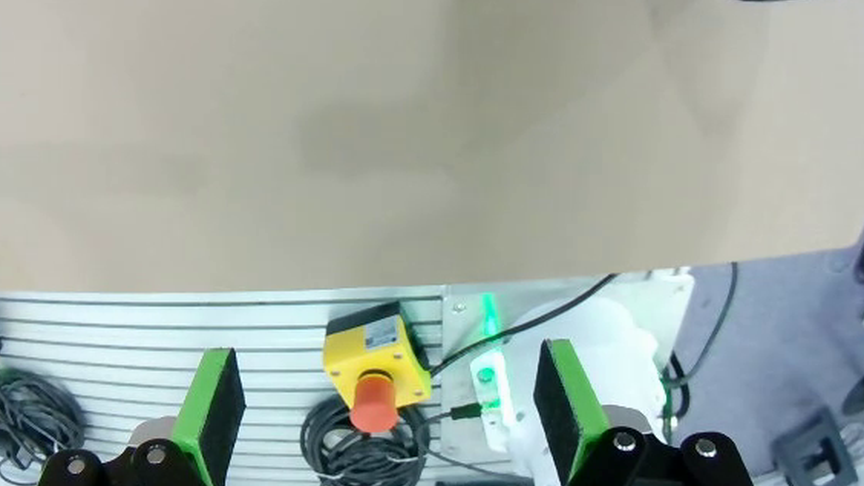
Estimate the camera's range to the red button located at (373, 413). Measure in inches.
16.6
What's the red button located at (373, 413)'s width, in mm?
32
